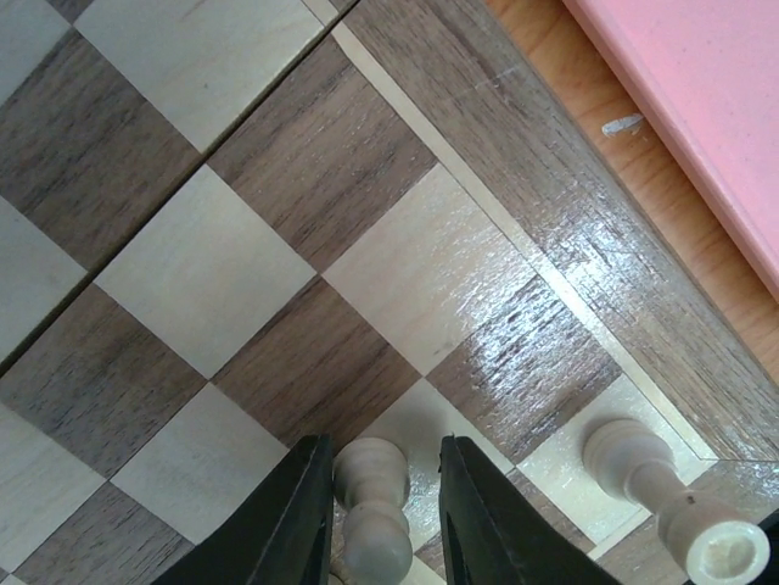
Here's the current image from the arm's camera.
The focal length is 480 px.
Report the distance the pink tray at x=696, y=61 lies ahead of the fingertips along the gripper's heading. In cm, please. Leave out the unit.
4.9
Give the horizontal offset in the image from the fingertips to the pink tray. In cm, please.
right 7.0
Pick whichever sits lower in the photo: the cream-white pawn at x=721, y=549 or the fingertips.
the cream-white pawn at x=721, y=549
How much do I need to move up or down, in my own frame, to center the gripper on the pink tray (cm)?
up 7.4
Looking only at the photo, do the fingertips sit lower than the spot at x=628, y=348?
yes
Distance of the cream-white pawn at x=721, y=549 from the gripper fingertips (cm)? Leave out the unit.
5.7
